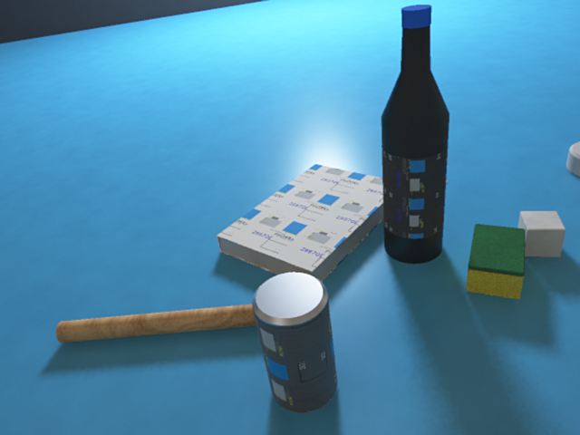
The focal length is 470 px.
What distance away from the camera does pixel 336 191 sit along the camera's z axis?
0.732 metres

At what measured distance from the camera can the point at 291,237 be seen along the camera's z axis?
2.104 feet

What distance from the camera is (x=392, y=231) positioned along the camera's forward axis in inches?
23.58

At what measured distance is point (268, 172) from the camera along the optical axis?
88.4 centimetres

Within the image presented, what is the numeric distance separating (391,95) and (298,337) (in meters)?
0.292

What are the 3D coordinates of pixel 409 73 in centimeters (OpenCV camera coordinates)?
(12.7, -15.3, 50.3)

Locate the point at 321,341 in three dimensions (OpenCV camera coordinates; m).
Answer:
(0.027, 0.106, 0.403)

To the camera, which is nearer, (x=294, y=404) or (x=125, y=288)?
(x=294, y=404)

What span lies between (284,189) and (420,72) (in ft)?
1.040

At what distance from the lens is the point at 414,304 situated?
0.547 metres

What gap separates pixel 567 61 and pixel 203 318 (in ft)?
3.827

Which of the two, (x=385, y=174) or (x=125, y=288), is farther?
(x=125, y=288)

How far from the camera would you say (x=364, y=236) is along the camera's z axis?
670 mm

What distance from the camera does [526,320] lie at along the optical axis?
1.659ft

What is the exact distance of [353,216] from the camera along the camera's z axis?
0.667 m

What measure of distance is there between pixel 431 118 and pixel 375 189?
0.224 meters

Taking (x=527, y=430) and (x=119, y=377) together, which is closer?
(x=527, y=430)
